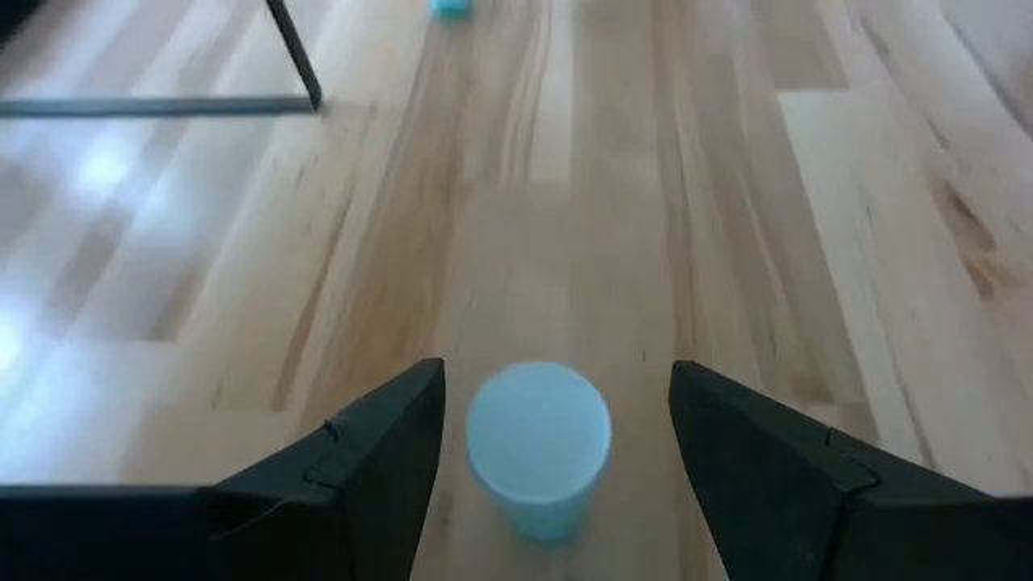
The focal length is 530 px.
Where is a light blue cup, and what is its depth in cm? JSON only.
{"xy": [539, 433], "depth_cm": 9.2}
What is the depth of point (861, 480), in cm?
6.1
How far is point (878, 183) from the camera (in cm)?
19.5
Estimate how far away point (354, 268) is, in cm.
19.1
